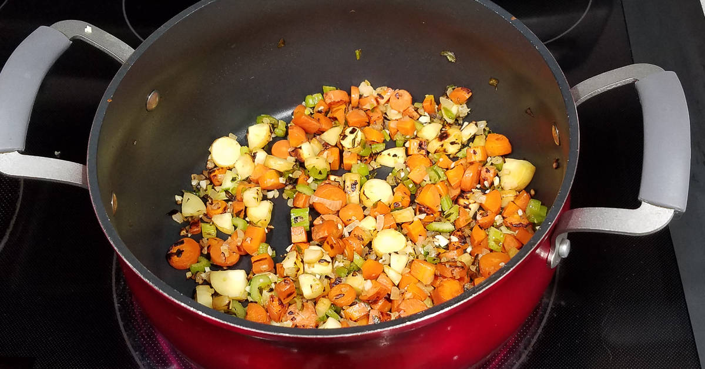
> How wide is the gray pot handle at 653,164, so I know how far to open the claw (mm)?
That'd be about 62 mm.
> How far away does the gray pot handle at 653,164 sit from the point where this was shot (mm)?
Approximately 436 mm.
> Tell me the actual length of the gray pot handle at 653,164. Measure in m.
Somewhere around 0.105 m.
